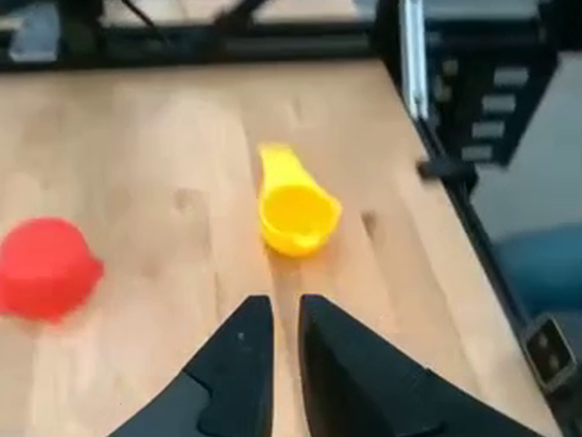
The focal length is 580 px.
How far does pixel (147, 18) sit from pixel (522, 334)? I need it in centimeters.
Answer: Estimated: 52.8 cm.
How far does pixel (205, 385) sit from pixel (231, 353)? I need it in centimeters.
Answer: Estimated: 0.9 cm.
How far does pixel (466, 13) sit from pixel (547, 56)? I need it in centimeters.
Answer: Estimated: 11.4 cm.
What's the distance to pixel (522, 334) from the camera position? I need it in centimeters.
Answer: Somewhere near 47.5 cm.
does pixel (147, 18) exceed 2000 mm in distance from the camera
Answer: No
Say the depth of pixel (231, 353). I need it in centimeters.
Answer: 7.7 cm.
